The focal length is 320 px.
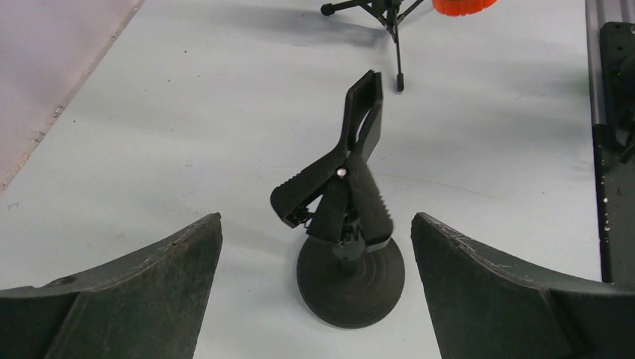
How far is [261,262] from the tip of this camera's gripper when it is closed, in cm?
21.9

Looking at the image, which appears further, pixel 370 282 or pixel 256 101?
pixel 256 101

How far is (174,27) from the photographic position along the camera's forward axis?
0.532 m

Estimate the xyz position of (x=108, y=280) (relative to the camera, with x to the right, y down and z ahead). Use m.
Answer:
(-0.049, 0.023, 0.074)

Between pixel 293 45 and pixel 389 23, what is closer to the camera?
pixel 389 23

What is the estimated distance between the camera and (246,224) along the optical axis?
0.368m

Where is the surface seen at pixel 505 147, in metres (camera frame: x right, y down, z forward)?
(0.219, -0.038, 0.377)

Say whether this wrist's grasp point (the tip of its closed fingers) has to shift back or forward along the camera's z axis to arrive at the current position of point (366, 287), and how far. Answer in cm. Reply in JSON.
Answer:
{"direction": "forward", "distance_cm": 16.5}

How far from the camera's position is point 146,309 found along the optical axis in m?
0.084

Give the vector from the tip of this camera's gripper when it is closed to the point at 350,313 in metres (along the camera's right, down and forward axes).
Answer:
(0.031, 0.108, 0.157)

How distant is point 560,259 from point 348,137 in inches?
12.13

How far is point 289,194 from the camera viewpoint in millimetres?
134

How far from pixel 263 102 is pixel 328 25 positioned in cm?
17.0

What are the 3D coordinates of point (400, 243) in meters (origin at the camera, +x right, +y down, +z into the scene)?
(0.086, 0.068, 0.341)

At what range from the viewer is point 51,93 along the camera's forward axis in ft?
1.579

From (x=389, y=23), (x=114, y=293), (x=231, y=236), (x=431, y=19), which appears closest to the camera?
(x=114, y=293)

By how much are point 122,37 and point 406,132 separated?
0.493m

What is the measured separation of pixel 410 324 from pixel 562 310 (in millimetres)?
281

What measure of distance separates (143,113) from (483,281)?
0.492 metres

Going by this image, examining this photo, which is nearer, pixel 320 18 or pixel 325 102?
pixel 325 102

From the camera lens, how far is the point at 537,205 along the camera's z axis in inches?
13.55

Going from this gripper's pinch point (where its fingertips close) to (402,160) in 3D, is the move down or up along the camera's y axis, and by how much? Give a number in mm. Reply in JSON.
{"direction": "up", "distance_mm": 42}

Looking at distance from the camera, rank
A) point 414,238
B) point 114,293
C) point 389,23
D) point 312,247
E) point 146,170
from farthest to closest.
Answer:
point 389,23 > point 146,170 > point 312,247 > point 414,238 > point 114,293

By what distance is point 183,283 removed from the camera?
0.351 feet

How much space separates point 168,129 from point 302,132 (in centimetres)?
18.8

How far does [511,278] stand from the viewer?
7.3cm

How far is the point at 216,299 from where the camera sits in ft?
1.101
